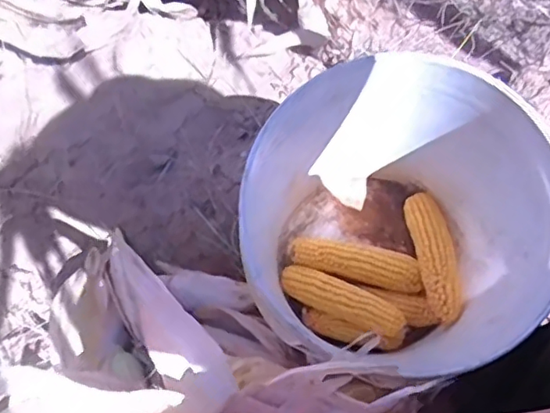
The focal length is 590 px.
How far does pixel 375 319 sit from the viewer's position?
78.4cm

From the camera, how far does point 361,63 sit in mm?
563

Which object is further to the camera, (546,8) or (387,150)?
(546,8)

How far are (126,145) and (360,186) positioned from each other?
1.426 feet

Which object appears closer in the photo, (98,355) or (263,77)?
(98,355)

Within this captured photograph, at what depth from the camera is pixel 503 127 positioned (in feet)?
1.92

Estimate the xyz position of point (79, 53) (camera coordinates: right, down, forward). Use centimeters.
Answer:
(-41.1, -32.1, 125.8)

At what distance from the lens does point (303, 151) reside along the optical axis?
693mm

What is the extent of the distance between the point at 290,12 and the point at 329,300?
78.0cm

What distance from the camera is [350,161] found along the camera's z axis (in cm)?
85.4

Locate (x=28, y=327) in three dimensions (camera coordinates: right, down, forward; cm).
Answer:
(-37.6, 18.4, 92.5)

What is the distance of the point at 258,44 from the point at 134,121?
1.016 ft

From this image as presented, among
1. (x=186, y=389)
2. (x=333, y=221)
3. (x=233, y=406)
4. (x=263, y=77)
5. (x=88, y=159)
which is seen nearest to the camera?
(x=233, y=406)

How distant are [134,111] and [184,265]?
35.9cm

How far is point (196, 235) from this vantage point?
933mm

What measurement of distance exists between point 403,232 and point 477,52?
54.5 centimetres

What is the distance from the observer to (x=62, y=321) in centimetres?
79.9

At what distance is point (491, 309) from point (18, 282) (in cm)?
74.6

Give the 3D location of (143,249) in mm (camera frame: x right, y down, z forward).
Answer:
(-210, 68, 956)

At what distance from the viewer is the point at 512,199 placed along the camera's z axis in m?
0.65

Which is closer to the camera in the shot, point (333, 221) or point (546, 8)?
point (333, 221)

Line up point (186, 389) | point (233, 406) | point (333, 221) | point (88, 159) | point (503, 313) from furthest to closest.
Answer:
point (88, 159) → point (333, 221) → point (503, 313) → point (186, 389) → point (233, 406)

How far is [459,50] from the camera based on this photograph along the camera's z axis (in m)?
1.25
